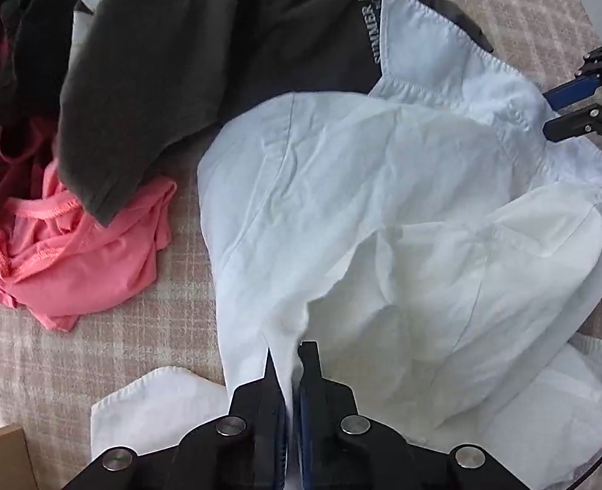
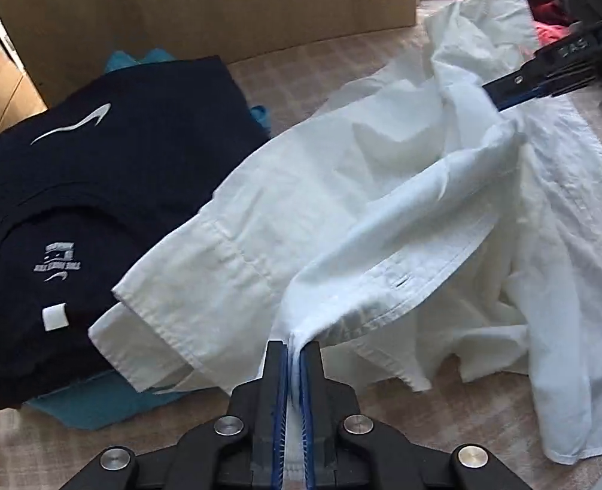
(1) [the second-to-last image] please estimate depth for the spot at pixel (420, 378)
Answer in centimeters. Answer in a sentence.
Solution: Measured from the camera, the spot at pixel (420, 378) is 18.7 centimeters away.
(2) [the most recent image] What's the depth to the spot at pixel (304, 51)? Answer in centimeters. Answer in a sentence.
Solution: Measured from the camera, the spot at pixel (304, 51) is 49.1 centimeters away.
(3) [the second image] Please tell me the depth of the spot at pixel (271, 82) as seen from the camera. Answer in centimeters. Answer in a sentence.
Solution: In camera coordinates, the spot at pixel (271, 82) has a depth of 45.5 centimeters.
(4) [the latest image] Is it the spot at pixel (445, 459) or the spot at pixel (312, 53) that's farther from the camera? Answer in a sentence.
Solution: Of the spot at pixel (445, 459) and the spot at pixel (312, 53), the more distant from the viewpoint is the spot at pixel (312, 53).
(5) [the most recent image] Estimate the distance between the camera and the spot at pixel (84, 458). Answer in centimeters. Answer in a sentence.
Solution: From where the picture was taken, the spot at pixel (84, 458) is about 25.2 centimeters away.
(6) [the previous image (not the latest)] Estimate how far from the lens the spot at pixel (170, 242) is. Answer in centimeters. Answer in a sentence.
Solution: The camera is separated from the spot at pixel (170, 242) by 24.5 centimeters.
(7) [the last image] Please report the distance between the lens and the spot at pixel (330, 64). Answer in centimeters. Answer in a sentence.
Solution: From the lens, the spot at pixel (330, 64) is about 47.4 centimeters away.
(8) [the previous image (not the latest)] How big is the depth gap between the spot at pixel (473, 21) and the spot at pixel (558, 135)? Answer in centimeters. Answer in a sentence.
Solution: How much farther the spot at pixel (473, 21) is than the spot at pixel (558, 135) from the camera: 4.3 centimeters.
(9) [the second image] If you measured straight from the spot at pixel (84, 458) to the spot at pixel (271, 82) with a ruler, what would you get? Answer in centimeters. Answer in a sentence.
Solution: The distance separating the spot at pixel (84, 458) and the spot at pixel (271, 82) is roughly 48.3 centimeters.
